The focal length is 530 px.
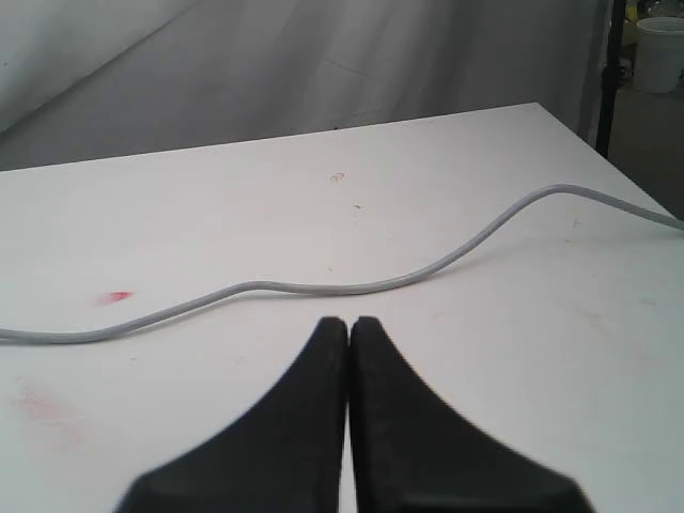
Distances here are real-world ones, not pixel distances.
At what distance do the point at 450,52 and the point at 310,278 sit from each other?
2.226 ft

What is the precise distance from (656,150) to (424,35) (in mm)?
1706

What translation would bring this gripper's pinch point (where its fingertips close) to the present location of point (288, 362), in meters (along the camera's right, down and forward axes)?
(-0.038, 0.052, 0.238)

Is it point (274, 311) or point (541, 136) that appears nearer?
point (274, 311)

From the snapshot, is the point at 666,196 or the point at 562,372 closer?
the point at 562,372

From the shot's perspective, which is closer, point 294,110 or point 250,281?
point 250,281

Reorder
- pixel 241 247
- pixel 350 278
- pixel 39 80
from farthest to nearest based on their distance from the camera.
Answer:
pixel 39 80 > pixel 241 247 > pixel 350 278

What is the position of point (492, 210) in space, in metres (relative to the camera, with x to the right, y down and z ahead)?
(0.141, -0.025, 0.492)

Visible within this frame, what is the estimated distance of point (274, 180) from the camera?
22.89 inches

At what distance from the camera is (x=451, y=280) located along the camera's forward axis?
41.4cm

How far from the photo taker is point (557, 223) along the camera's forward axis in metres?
0.465

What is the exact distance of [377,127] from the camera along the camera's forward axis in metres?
0.675

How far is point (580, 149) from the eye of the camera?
0.575 m

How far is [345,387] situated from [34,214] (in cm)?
57.0

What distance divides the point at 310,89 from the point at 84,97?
15.06 inches

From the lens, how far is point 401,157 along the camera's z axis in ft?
1.969

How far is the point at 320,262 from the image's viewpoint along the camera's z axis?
44.9cm

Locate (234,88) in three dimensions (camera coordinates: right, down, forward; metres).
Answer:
(-0.188, -0.262, 0.934)

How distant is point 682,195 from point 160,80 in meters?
1.829

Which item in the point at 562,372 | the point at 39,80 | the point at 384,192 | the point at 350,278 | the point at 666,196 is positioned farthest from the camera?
the point at 666,196

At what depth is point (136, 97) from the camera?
91.2 centimetres

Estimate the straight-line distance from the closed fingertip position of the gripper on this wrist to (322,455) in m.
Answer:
0.058

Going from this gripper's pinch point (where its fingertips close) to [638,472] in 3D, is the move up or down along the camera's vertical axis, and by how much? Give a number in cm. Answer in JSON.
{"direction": "down", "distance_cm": 8.9}

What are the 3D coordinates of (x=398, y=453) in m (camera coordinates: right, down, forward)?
(0.007, 0.026, 0.064)

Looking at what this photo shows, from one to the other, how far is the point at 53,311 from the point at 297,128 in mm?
641

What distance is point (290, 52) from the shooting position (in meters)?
0.918

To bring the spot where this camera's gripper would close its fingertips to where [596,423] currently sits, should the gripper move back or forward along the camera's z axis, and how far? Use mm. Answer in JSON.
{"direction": "forward", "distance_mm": 180}
